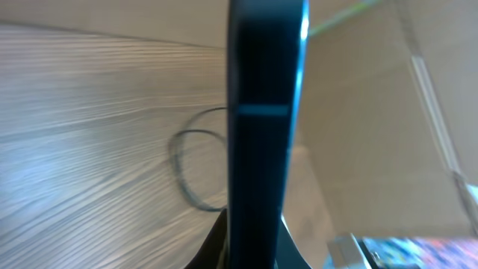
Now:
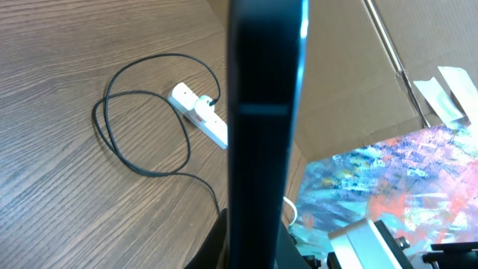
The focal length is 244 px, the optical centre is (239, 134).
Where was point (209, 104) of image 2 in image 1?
hidden
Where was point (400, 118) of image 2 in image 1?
[449, 219]
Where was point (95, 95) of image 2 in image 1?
[176, 127]
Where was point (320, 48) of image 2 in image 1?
[373, 130]
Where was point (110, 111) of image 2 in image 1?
[183, 143]
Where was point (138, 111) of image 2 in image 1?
[203, 148]
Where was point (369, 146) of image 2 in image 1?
[408, 240]
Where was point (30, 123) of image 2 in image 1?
[128, 139]
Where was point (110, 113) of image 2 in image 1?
[183, 144]
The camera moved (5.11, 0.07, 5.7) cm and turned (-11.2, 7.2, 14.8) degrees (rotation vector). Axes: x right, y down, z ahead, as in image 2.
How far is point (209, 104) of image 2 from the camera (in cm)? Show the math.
Same point in image 1: hidden, so can't triangulate
Depth ≈ 58.8 cm
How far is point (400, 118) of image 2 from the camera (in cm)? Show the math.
Same point in image 1: (449, 219)
Lens distortion: small
Without the rotation = (449, 219) rotated by (11.2, -7.2, -14.8) degrees = (403, 118)
Parallax in x = 403 - 400 = 3 px, too small to triangulate
Depth ≈ 81.0 cm
